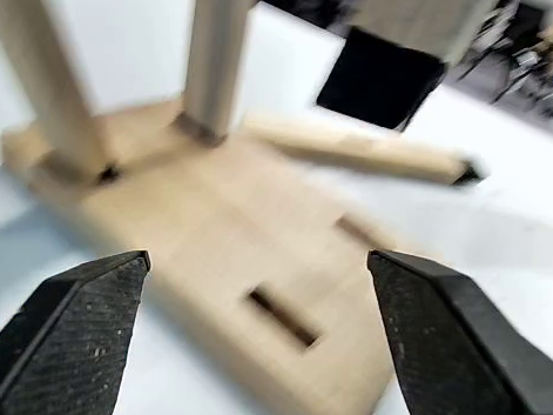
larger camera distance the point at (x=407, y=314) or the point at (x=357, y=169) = The point at (x=357, y=169)
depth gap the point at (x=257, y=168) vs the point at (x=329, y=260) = 0.05 m
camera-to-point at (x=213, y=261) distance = 0.17 m
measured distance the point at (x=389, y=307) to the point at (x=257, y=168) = 0.17 m
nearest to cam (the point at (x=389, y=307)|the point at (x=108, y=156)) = The point at (x=389, y=307)
